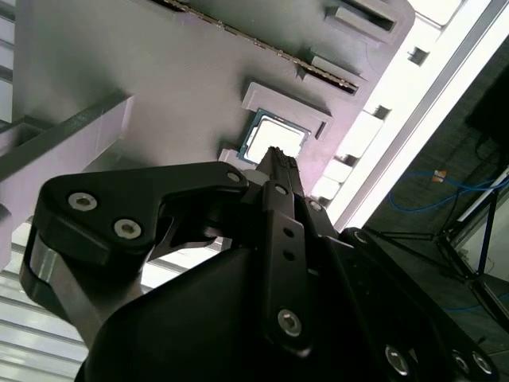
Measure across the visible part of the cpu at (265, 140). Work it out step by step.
Physical size ≈ 3.6 cm
Opposite edges: (247, 132), (296, 155)
Size in pixels = √((296 - 247)² + (155 - 132)²) = 54 px
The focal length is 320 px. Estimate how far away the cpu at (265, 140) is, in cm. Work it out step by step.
Distance = focal length × physical size / size in pixels = 320 × 3.6 / 54 = 21.3 cm
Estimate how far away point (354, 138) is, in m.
0.224
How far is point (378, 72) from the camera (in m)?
0.195
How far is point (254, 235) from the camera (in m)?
0.102
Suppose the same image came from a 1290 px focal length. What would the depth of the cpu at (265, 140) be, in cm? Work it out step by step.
Distance = focal length × physical size / size in pixels = 1290 × 3.6 / 54 = 86.0 cm
